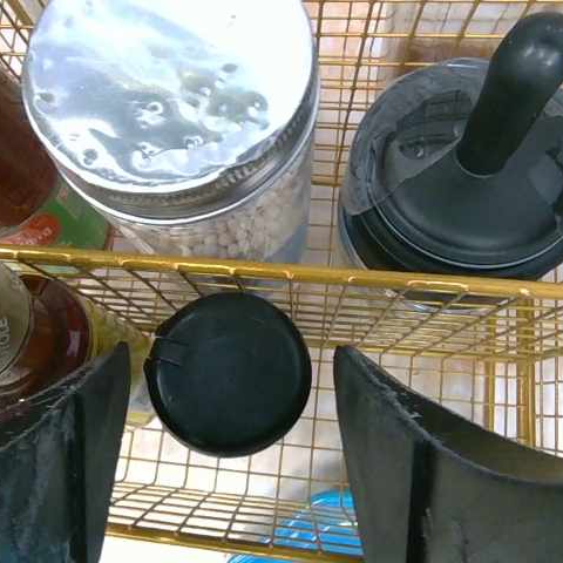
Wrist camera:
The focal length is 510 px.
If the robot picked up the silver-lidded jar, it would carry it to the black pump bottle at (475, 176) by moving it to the right in the frame.
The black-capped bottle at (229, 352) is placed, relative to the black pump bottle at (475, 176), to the left in this shot.
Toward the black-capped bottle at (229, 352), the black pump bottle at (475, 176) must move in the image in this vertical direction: down.
